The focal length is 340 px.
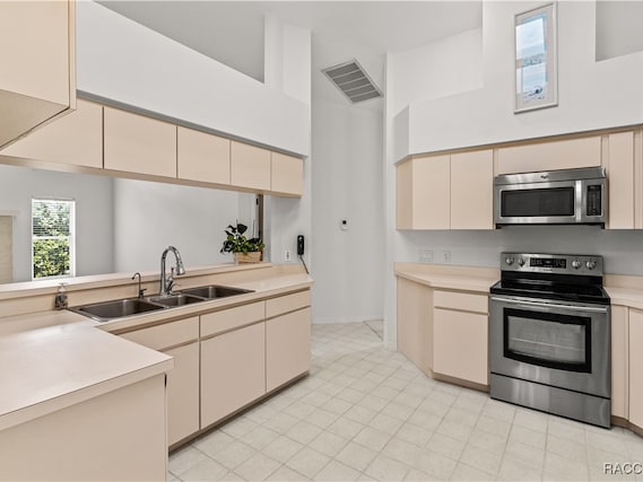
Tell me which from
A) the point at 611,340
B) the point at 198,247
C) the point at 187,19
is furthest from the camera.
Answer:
the point at 198,247

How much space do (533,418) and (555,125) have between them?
2194 millimetres

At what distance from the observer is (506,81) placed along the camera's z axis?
9.33 ft

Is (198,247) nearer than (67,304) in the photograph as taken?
No

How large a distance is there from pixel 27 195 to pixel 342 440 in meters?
7.02

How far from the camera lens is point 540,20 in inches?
105

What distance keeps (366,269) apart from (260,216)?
1.91m

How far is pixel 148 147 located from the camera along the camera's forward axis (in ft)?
7.47

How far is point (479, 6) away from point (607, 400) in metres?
3.35

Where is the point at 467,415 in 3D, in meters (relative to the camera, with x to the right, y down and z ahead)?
(1.04, 1.25, 2.44)

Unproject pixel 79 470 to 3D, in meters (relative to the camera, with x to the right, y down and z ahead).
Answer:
(-0.70, 0.66, 1.00)

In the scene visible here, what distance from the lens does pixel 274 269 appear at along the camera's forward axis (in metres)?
3.41

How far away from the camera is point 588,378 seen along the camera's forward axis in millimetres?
2326

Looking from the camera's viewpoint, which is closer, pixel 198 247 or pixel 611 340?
pixel 611 340

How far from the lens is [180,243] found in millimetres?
5320

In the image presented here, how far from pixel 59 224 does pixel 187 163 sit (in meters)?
5.75

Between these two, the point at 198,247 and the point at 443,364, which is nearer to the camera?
the point at 443,364

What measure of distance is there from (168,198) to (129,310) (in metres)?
3.65

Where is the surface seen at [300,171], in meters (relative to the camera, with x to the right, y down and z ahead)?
(-0.22, -0.73, 3.56)

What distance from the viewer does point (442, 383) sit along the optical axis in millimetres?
2988

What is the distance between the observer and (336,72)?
13.9ft

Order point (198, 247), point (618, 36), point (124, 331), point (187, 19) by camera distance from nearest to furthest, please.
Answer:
1. point (124, 331)
2. point (618, 36)
3. point (187, 19)
4. point (198, 247)

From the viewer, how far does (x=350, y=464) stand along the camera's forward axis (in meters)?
1.93
